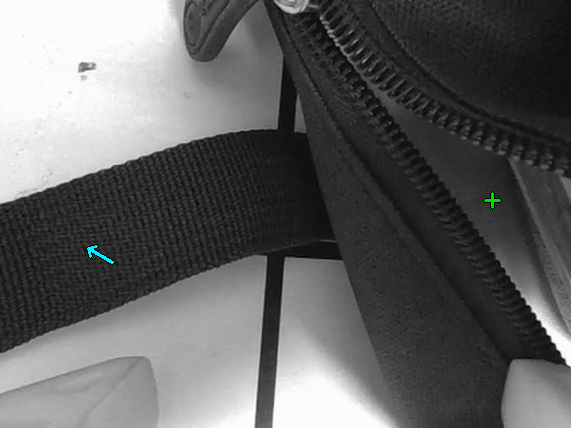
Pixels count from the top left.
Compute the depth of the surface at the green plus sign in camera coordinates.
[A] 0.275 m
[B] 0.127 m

[B]

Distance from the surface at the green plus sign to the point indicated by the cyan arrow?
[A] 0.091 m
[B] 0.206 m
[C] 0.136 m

[A]

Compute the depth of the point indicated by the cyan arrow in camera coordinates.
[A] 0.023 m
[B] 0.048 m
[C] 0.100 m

[C]

